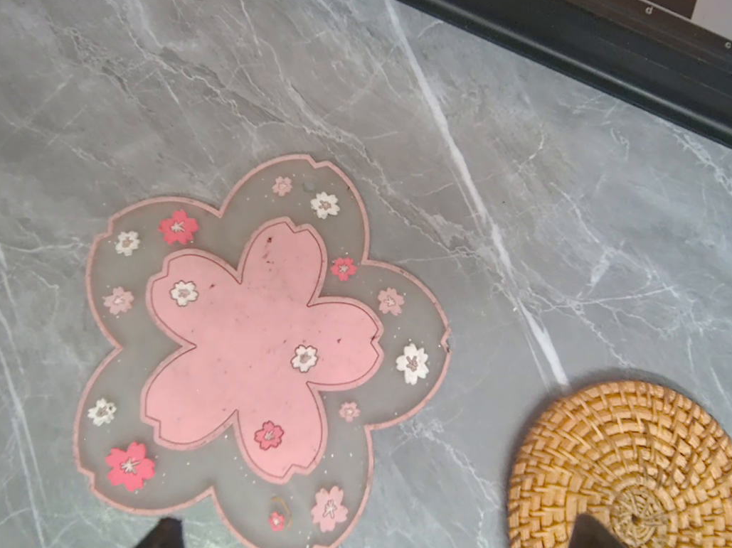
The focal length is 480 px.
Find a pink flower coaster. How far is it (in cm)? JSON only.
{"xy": [260, 348], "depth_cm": 20.0}
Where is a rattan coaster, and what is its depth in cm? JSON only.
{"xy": [666, 468], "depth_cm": 19.9}
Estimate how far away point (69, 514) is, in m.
0.186
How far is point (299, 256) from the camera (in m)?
0.208
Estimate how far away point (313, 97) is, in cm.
22.2
